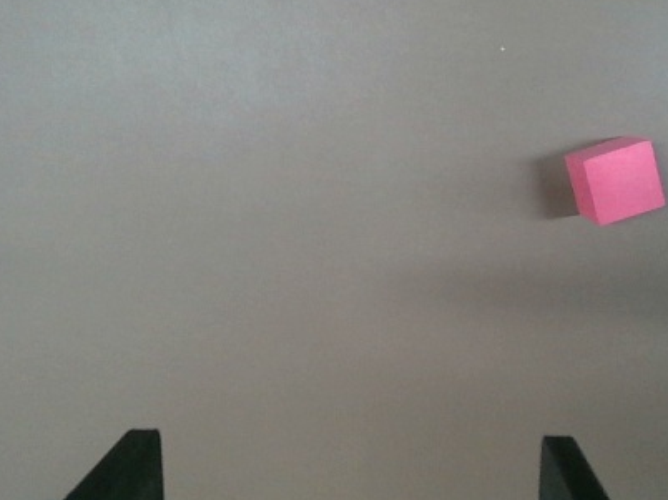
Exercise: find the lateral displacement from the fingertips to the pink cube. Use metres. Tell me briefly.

0.197 m right, more or less.

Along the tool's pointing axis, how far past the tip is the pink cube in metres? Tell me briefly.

About 0.389 m, forward only.

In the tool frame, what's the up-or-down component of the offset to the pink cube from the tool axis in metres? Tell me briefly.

0.073 m up in the tool frame.

